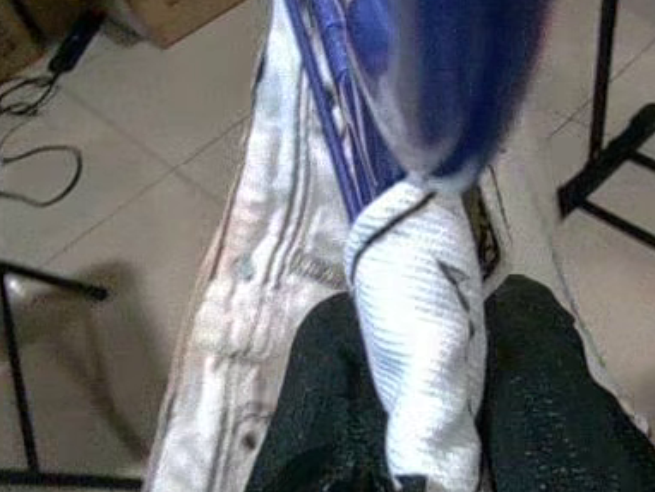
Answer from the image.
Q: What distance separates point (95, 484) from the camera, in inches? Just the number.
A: 36.8
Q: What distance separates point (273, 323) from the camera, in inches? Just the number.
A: 5.1
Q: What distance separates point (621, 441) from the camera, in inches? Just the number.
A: 2.3
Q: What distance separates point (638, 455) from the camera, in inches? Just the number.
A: 2.3
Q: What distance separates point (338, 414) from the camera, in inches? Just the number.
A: 2.5
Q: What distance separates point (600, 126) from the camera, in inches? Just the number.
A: 39.6
